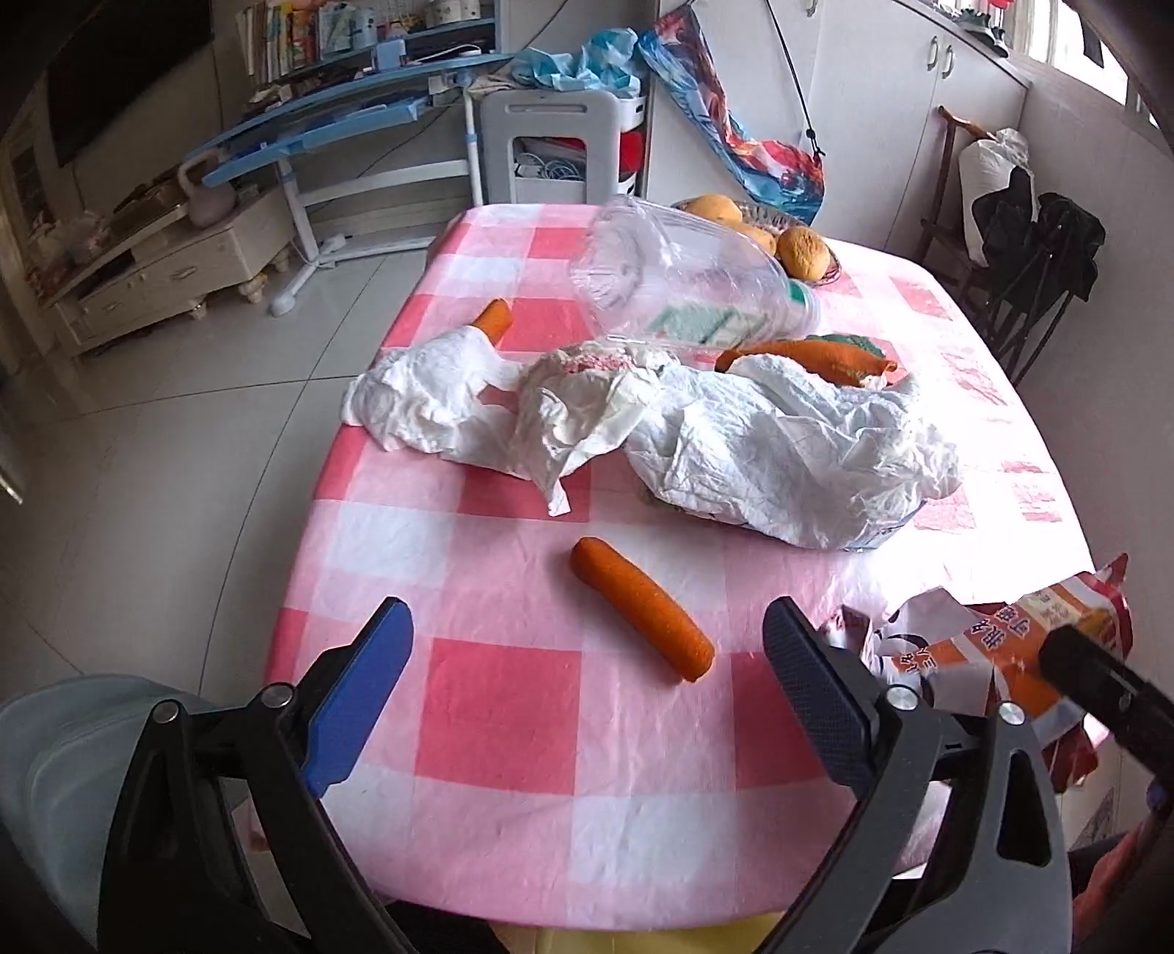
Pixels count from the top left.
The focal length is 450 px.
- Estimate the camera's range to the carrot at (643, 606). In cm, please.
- Measured from the camera, the carrot at (643, 606) is 15.4 cm away.
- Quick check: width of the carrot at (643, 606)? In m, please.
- The width of the carrot at (643, 606) is 0.017 m.
